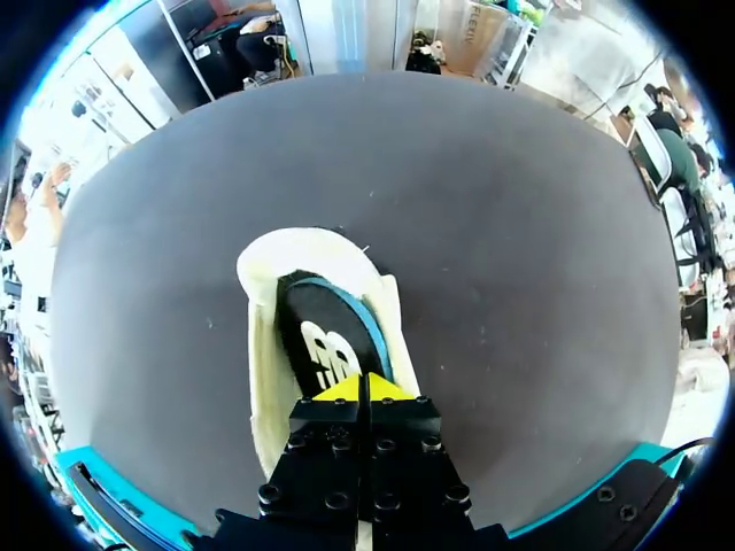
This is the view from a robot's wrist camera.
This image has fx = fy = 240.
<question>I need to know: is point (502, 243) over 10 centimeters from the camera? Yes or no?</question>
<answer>yes</answer>
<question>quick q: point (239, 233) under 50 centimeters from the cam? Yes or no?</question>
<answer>yes</answer>
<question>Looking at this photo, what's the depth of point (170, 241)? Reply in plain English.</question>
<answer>20.9 centimeters, roughly.</answer>
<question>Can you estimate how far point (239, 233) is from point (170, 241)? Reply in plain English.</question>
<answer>About 10.2 centimeters, straight-line.</answer>
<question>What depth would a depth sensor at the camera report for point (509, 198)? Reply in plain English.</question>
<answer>About 21.1 centimeters from the camera.</answer>
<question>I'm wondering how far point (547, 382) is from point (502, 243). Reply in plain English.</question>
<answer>I'd say 14.6 centimeters.</answer>
